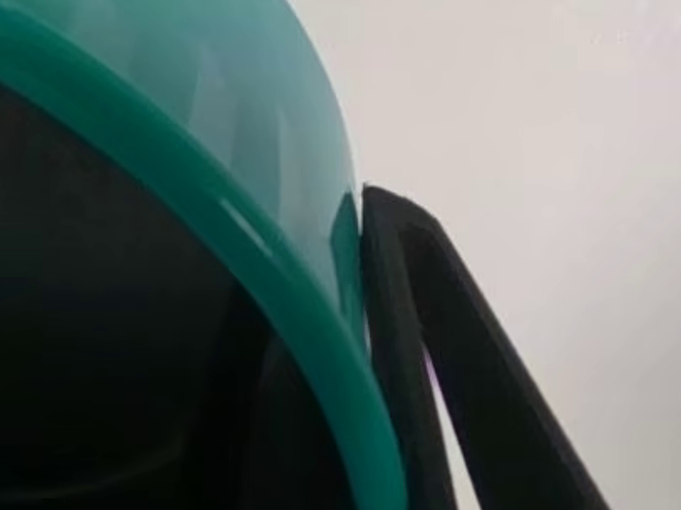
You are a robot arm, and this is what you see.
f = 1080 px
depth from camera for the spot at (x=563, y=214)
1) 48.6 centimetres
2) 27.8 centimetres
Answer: 2
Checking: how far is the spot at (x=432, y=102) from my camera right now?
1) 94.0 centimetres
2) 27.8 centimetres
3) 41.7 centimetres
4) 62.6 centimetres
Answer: 2
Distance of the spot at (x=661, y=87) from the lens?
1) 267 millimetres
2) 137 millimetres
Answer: 1
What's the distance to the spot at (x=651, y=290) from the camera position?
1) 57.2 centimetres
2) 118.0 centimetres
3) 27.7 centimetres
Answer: 3
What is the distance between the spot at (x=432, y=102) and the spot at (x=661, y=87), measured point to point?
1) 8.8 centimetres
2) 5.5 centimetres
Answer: 2
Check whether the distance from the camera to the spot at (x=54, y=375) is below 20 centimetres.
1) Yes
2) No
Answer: 1
